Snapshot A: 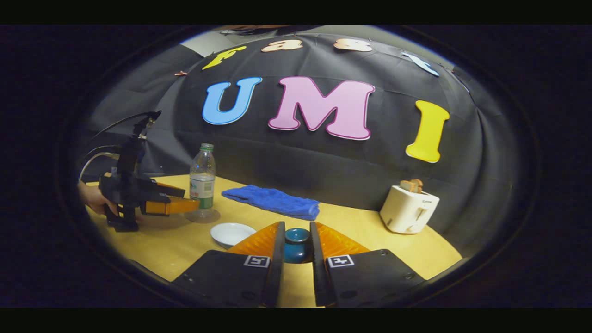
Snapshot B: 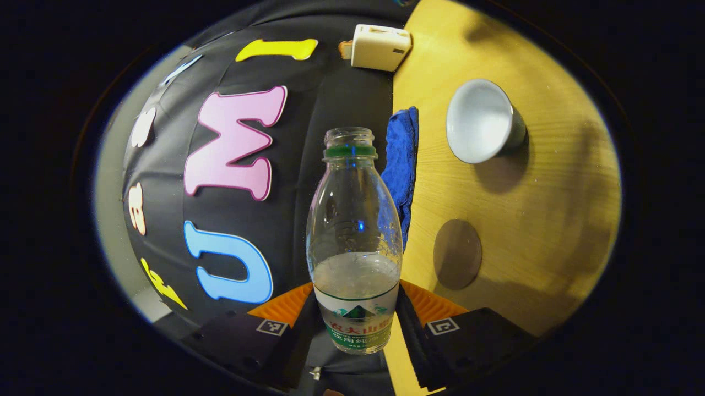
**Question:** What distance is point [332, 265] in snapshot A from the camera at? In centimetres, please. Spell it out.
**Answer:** six centimetres

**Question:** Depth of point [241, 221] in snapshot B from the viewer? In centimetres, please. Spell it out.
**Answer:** forty centimetres

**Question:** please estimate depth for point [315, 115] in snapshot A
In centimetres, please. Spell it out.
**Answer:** forty-five centimetres

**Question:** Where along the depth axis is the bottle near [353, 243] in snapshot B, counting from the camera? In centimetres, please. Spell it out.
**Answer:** nine centimetres

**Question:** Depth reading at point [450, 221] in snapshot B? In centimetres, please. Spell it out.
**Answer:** nineteen centimetres

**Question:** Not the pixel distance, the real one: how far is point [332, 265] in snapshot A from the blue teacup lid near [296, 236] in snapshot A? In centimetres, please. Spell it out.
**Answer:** seven centimetres

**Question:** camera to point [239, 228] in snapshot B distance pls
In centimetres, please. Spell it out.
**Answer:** forty centimetres

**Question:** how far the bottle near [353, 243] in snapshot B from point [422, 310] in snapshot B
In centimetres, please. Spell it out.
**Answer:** seven centimetres

